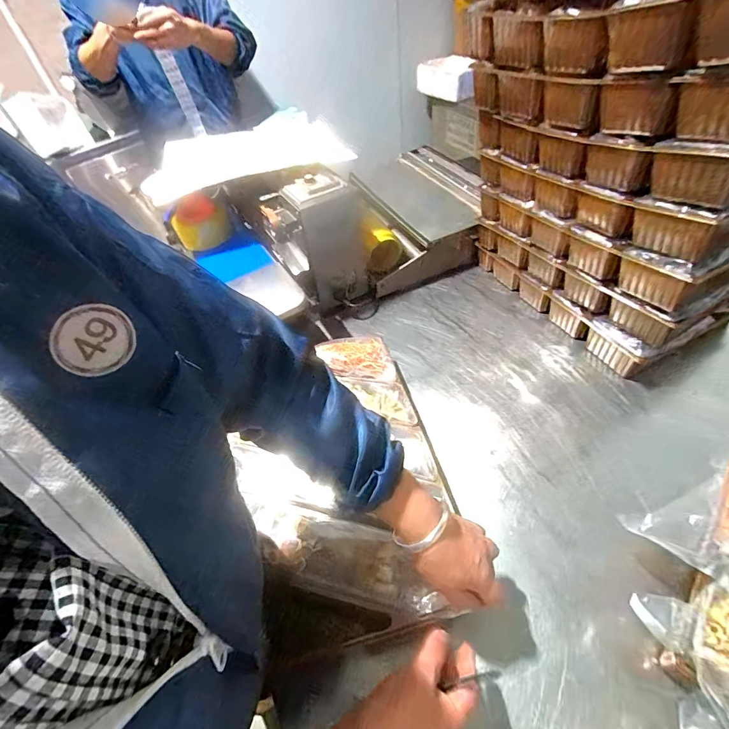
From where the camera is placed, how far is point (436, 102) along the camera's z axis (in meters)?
2.019

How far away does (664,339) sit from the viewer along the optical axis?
630mm

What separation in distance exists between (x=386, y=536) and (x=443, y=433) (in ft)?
0.810

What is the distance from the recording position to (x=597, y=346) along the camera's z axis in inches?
29.07

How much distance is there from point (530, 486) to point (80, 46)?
1.616 metres

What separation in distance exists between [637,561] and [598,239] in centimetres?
49.0

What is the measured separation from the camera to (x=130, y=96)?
4.161ft

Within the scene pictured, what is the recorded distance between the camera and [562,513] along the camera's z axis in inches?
21.97

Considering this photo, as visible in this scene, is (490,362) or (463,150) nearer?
(490,362)

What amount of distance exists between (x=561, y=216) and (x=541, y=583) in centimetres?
60.8

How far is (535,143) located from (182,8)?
47.02 inches

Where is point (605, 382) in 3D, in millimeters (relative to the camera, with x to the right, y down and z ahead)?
(447, 34, 709)

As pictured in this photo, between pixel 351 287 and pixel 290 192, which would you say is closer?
pixel 290 192

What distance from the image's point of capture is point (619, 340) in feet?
2.288

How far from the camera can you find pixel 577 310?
756 mm

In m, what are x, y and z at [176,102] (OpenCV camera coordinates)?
(-0.597, -0.831, 1.209)

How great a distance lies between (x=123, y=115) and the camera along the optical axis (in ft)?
4.318

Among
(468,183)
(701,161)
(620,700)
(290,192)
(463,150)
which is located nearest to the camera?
(620,700)

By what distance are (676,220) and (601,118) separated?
0.201 meters

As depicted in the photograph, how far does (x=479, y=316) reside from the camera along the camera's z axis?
33.54 inches

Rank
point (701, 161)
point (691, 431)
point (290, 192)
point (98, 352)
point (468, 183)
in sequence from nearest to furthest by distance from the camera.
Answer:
point (98, 352) → point (701, 161) → point (691, 431) → point (290, 192) → point (468, 183)

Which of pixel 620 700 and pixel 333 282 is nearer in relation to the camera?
pixel 620 700

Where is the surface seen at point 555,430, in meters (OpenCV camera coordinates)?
(0.332, 0.115, 0.664)
